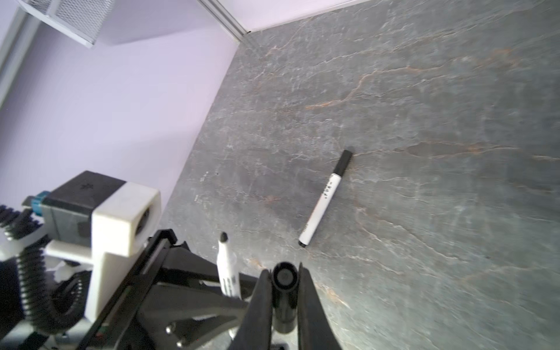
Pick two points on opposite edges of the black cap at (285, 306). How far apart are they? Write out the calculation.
Real size ~ 3.6 cm
Opposite edges: (284, 261), (286, 333)
Apparent size = sqrt((286 - 284)**2 + (333 - 261)**2) = 72 px
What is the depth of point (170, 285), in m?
0.146
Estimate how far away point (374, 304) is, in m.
0.206
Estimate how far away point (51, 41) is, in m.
0.427
